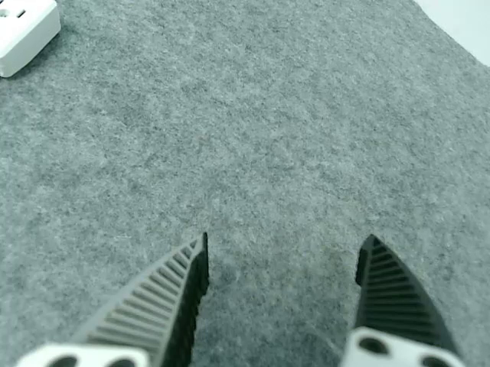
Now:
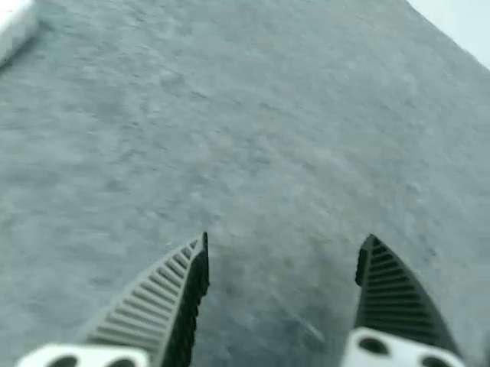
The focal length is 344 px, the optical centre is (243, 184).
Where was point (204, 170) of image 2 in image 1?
[224, 175]
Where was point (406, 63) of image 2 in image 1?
[423, 74]
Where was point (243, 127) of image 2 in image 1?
[263, 133]
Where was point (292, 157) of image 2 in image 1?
[310, 164]
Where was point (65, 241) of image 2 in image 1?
[87, 243]
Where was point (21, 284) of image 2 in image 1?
[43, 285]
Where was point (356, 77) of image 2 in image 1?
[374, 86]
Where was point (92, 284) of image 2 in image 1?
[113, 287]
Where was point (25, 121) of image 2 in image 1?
[50, 122]
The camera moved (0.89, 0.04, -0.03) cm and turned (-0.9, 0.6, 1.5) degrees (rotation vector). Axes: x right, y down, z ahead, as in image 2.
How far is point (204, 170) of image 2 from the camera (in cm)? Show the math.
In image 1: (224, 175)
Lens distortion: small
Without the rotation = (224, 175) rotated by (0.9, -0.6, -1.5) degrees = (220, 170)
Disparity in x = 220 - 204 = 16 px
Pixels from centre = 220 - 243 = -23 px
Depth = (focal length × move right - pixels from centre × move ahead) / disparity = (344 × 0.89 - (-23) × (-0.03)) / 16 = (306.16 - 0.69) / 16 = 305.47 / 16 = 19.1 cm
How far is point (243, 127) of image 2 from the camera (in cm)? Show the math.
In image 1: (263, 133)
Lens distortion: small
Without the rotation = (263, 133) rotated by (0.9, -0.6, -1.5) degrees = (258, 127)
Disparity in x = 258 - 243 = 15 px
Pixels from centre = 258 - 243 = 15 px
Depth = (focal length × move right - pixels from centre × move ahead) / disparity = (344 × 0.89 - 15 × (-0.03)) / 15 = (306.16 - (-0.45)) / 15 = 306.61 / 15 = 20.4 cm
